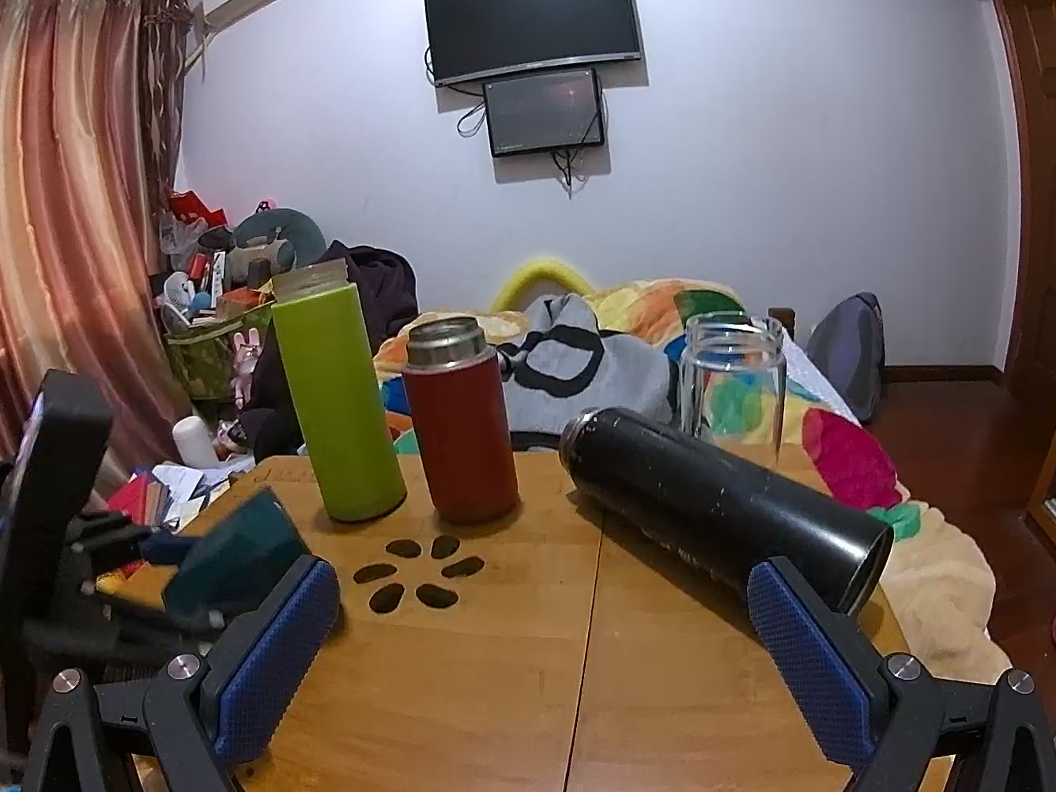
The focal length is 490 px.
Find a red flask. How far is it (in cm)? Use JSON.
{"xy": [460, 424], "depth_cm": 28.9}
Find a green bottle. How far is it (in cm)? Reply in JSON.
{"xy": [337, 400], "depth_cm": 30.4}
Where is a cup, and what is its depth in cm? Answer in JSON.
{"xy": [239, 566], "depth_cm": 19.4}
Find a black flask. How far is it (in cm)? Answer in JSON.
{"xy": [725, 503], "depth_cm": 21.2}
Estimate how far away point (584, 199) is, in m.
1.63
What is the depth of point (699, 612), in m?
0.22
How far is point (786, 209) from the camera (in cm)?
151.5
